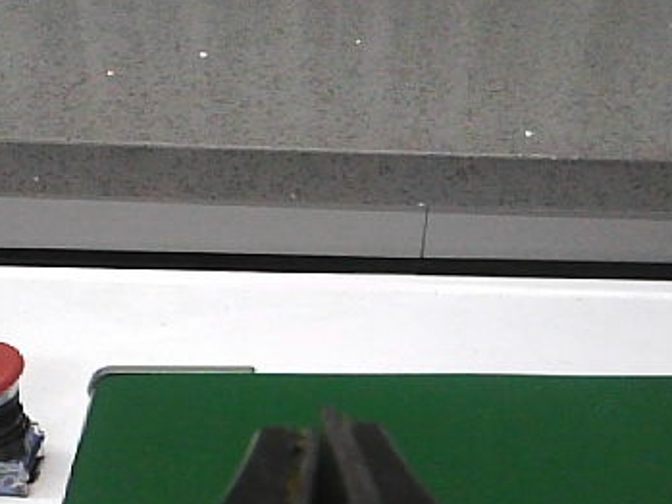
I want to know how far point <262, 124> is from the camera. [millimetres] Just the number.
625

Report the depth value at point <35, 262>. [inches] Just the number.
25.6

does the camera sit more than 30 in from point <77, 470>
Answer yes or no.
No.

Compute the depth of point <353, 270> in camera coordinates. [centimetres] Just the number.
65.5

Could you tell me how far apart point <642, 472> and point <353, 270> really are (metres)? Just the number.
0.284

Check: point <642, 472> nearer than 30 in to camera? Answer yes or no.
Yes.

